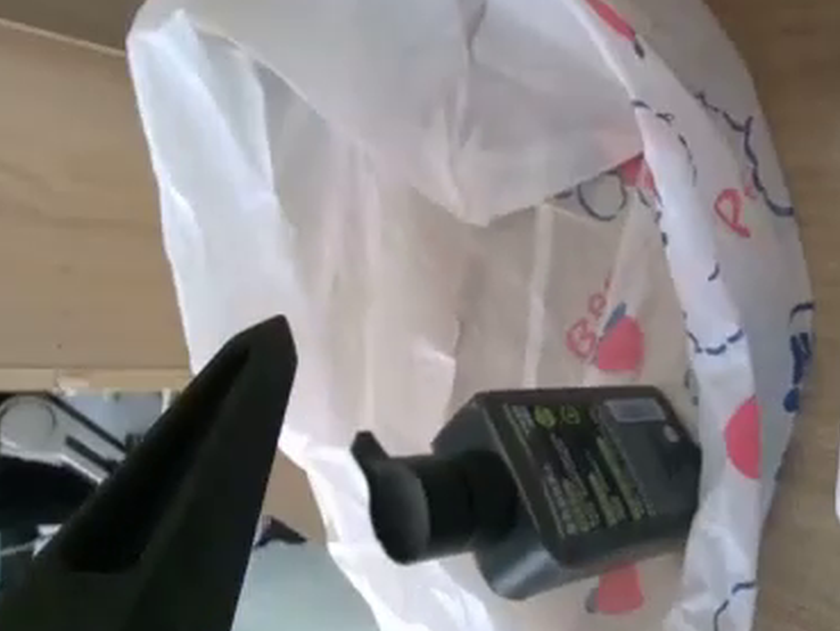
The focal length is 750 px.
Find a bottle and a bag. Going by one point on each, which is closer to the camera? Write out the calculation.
Bottle: at (549, 488), depth ≈ 23.3 cm
Bag: at (472, 183), depth ≈ 35.0 cm
Comparison: 23.3 < 35.0
Closer: bottle
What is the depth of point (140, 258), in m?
0.612
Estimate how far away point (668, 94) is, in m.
0.214
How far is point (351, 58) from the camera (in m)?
0.311
